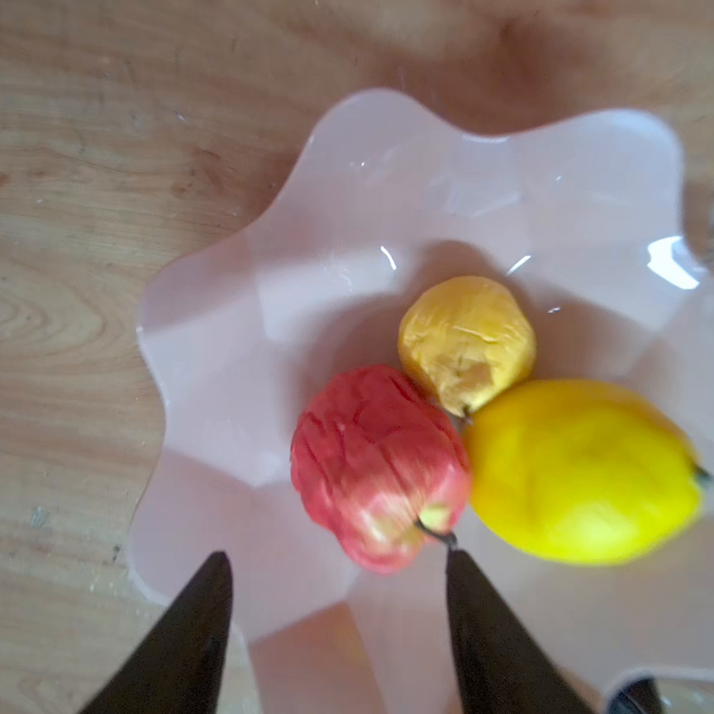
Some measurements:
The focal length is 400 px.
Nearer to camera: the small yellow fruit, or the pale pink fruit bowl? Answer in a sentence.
The small yellow fruit is nearer the lens.
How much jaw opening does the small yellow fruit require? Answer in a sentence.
My estimate is 0.051m.
